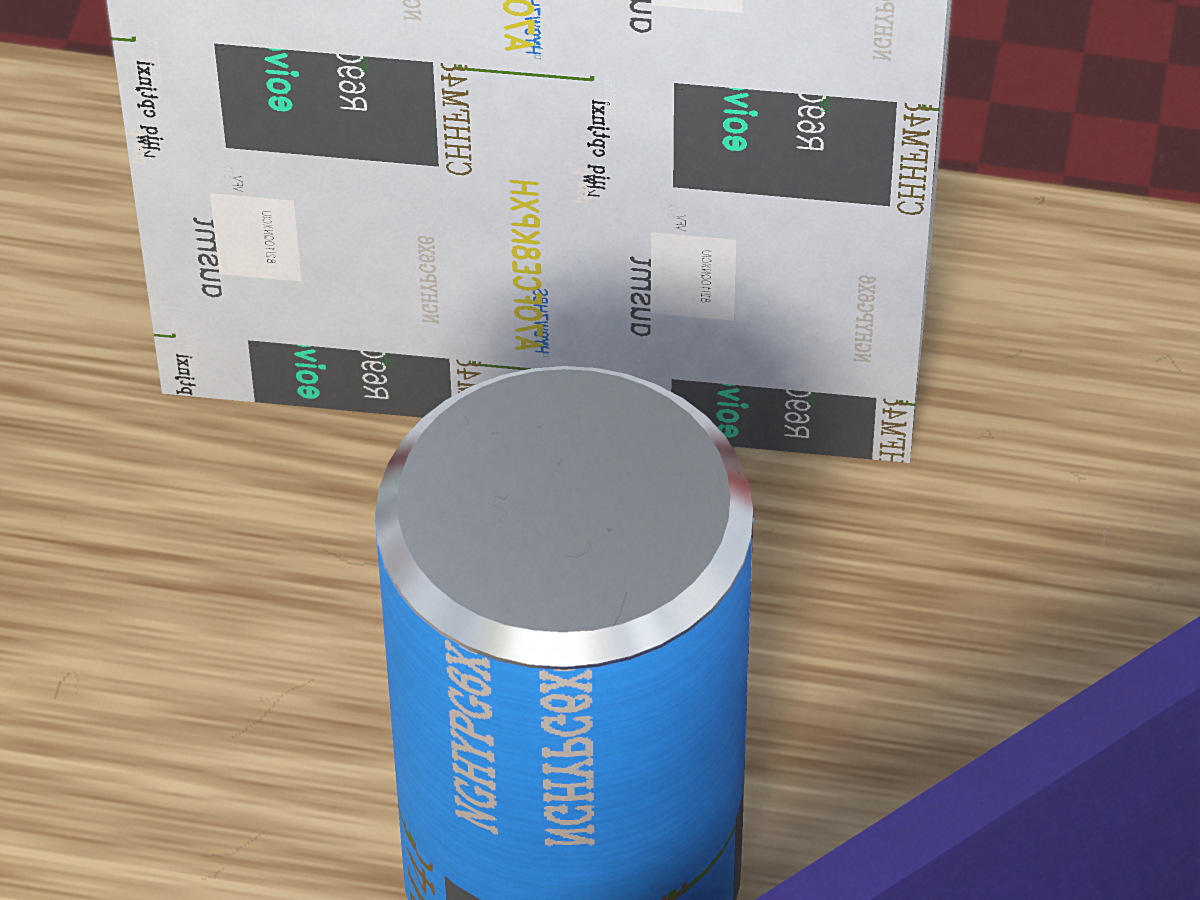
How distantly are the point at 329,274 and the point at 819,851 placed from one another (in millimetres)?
156

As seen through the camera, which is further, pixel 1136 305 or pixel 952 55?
pixel 952 55

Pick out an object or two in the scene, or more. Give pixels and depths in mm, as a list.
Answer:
- can [567,642]: 716 mm

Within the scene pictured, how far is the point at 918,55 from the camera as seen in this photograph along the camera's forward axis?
797 millimetres

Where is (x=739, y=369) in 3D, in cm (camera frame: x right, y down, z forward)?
(2.9, -1.7, 87.7)

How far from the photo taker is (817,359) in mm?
871

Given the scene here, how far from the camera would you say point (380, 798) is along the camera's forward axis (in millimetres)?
843

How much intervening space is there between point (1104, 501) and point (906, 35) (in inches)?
5.46

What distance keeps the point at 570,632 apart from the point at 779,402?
0.583 ft

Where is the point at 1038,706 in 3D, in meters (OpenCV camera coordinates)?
(0.089, 0.052, 0.856)

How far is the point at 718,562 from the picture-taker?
0.73 meters

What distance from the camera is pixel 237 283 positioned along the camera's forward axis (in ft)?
2.87

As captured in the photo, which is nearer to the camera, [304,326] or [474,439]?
[474,439]

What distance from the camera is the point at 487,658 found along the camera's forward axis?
2.360 feet

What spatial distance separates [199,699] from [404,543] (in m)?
0.14

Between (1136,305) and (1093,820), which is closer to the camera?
(1093,820)

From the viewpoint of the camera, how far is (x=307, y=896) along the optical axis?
829 mm

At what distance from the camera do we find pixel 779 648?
2.839 feet
